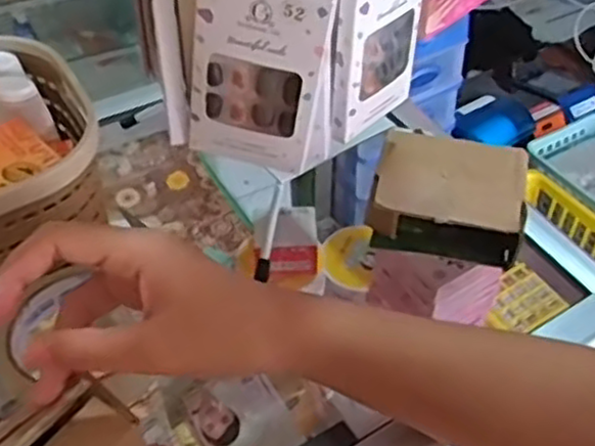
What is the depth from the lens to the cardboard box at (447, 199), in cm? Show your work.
Opposite edges: (372, 187), (526, 211)
Actual size parallel to the image plane ≈ 10.7 cm
Size in pixels = √((526 − 372)² + (211 − 187)²) = 156 px
Focal length ≈ 730 px
Distance = focal length × actual size ÷ size in pixels = 730 × 10.7 ÷ 156 = 50.1 cm
